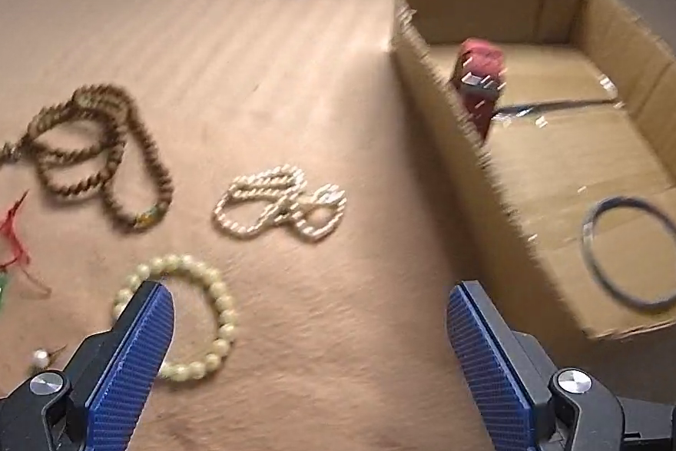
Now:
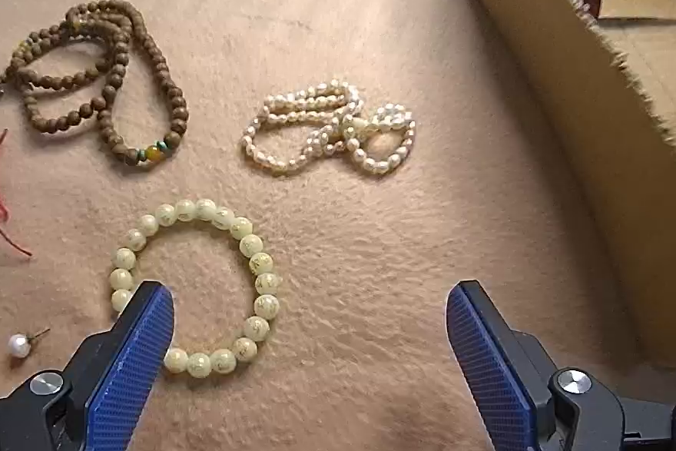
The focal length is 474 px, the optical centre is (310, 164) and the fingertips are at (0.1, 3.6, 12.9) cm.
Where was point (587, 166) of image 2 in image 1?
[474, 234]
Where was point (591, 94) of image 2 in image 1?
[471, 183]
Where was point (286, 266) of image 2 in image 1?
[243, 304]
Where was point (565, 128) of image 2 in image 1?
[461, 204]
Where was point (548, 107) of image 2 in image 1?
[451, 187]
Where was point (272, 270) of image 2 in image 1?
[232, 307]
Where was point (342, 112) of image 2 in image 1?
[290, 191]
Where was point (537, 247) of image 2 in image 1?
[430, 295]
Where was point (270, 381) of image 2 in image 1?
[230, 385]
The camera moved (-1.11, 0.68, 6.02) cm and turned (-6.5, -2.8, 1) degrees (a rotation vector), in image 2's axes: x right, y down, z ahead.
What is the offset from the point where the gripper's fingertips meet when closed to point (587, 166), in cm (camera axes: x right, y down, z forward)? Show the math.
Same point in image 1: (474, 234)
Lens distortion: too large to triangulate
Depth by eye ≈ 15.0 cm
Right of the camera ≈ 10.0 cm
Down from the camera ≈ 0.1 cm
From the fingertips = (right, down, depth) - fingertips = (10.0, 0.1, 15.0) - (0.1, 3.6, 12.9) = (9.9, -3.5, 2.1) cm
Is that point where the fingertips would close? no
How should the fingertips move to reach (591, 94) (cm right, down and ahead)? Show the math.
Same point in image 1: (471, 183)
Lens distortion: too large to triangulate
Depth by eye ≈ 13.4 cm
Right of the camera ≈ 9.2 cm
Down from the camera ≈ -2.3 cm
From the fingertips = (right, down, depth) - fingertips = (9.2, -2.3, 13.4) - (0.1, 3.6, 12.9) = (9.1, -5.9, 0.5) cm
Is that point where the fingertips would close? no
